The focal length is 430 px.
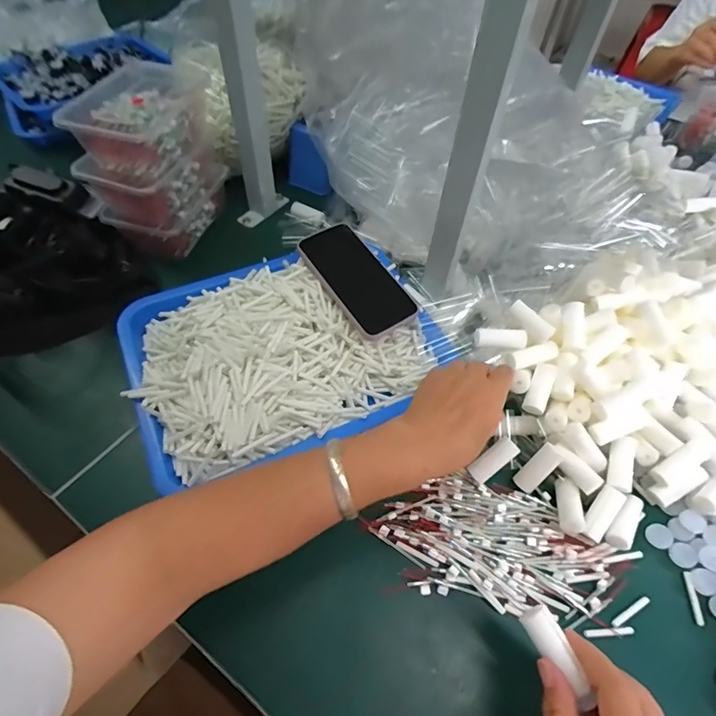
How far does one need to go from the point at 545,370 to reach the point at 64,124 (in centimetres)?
54.2

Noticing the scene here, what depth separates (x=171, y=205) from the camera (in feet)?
1.71

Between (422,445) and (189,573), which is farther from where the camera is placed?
(422,445)

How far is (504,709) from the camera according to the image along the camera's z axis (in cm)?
32.8

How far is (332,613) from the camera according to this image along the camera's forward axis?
13.84 inches

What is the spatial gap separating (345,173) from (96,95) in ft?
0.95

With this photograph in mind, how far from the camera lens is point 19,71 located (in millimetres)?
627

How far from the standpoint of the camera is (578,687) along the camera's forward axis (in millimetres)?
269

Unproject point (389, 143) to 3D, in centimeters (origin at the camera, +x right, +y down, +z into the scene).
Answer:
(3.9, -26.6, 52.7)

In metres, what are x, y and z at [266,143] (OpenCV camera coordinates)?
(-0.121, -0.283, 0.562)

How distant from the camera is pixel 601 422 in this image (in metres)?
0.40

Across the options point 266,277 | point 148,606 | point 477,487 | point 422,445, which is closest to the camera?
point 148,606

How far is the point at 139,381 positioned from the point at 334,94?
0.45 metres

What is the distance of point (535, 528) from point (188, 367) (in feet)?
1.17

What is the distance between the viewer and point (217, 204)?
0.60 meters

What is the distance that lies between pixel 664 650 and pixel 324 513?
0.30 m

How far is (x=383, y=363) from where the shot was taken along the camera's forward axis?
1.547ft

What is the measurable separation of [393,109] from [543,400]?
366 millimetres

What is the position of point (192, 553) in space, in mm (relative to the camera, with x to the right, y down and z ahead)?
(-108, 127, 277)

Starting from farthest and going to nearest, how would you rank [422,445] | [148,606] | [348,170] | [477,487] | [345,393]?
1. [348,170]
2. [345,393]
3. [477,487]
4. [422,445]
5. [148,606]

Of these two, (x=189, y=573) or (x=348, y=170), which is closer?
(x=189, y=573)

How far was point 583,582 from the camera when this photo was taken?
0.37m

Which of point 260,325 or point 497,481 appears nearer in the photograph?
point 497,481
